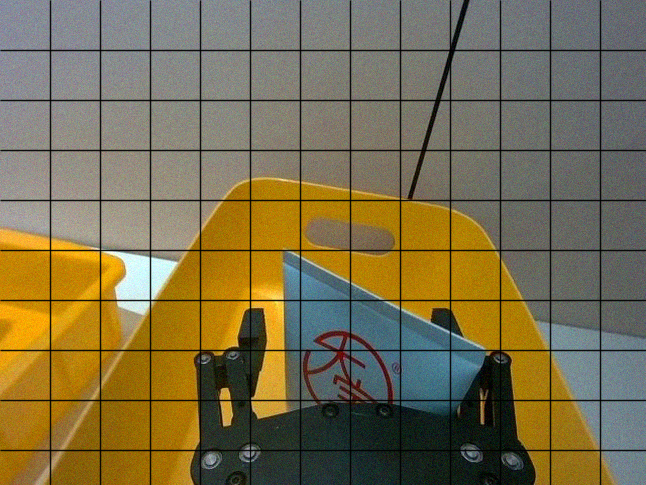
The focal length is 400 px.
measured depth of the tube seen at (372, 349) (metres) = 0.139
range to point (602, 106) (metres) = 0.293
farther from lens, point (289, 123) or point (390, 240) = point (390, 240)
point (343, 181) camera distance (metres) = 0.348
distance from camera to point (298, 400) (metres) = 0.164
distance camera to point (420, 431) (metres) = 0.112
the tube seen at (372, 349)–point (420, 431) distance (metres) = 0.034
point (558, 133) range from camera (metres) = 0.307
